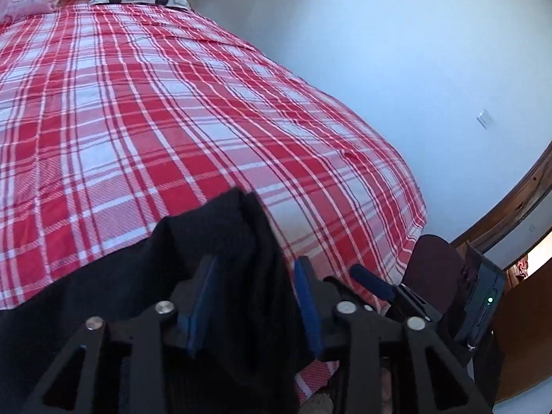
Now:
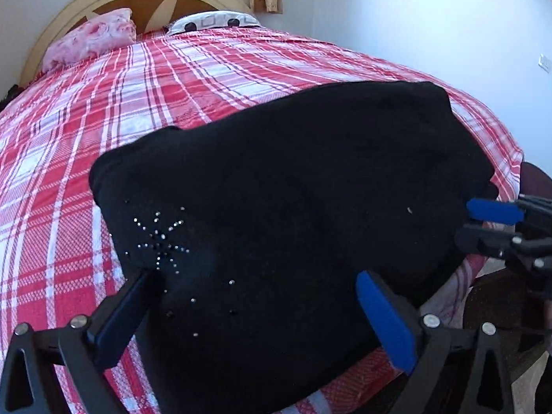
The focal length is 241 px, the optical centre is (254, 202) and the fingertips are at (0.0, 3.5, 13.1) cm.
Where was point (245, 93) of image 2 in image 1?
[86, 166]
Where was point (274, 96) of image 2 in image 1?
[111, 185]
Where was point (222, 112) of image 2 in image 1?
[53, 207]
